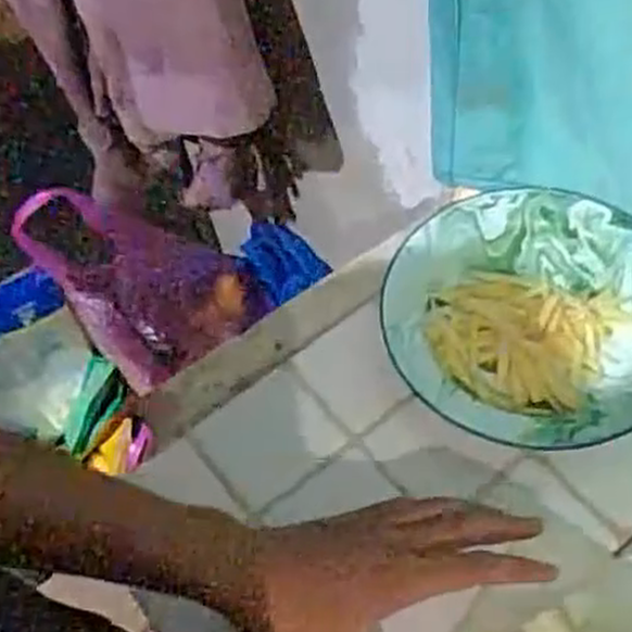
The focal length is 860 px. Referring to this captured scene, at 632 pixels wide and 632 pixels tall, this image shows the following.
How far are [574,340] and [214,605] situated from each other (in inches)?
11.54

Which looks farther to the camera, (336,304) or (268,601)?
(336,304)

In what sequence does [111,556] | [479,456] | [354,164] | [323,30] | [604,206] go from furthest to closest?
[354,164]
[323,30]
[604,206]
[479,456]
[111,556]

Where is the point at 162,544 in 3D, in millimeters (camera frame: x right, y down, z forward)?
(-79, 118, 465)

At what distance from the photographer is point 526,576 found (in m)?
0.46

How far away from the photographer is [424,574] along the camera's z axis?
1.548ft

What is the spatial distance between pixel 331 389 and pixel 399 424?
69mm

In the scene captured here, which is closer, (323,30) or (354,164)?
(323,30)

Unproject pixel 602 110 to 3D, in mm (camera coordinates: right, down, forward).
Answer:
(205, -147, 597)

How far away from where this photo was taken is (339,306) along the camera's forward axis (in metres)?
0.66

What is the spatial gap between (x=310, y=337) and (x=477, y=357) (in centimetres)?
12.8

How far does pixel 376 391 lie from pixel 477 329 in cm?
8.8

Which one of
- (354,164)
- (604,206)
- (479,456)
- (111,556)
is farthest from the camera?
(354,164)

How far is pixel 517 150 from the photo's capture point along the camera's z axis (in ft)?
2.19

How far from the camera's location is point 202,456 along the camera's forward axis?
23.23 inches

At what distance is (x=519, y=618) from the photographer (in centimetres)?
49.4

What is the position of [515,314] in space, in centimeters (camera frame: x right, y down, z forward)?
(14.2, -0.1, 60.7)

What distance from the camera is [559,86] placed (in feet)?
2.03

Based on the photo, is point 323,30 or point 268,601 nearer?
point 268,601

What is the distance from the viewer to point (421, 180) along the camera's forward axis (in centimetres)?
79.9

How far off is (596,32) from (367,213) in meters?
0.35

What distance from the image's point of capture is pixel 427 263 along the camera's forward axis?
2.091 feet

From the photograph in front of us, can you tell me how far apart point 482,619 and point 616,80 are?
1.193ft
